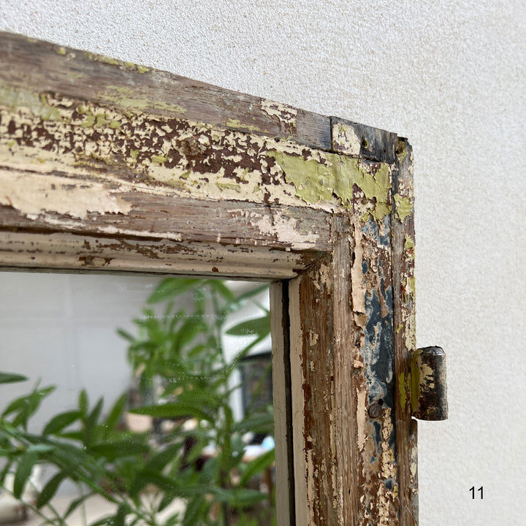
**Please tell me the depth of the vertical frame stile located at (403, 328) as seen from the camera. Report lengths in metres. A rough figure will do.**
About 0.46 m.

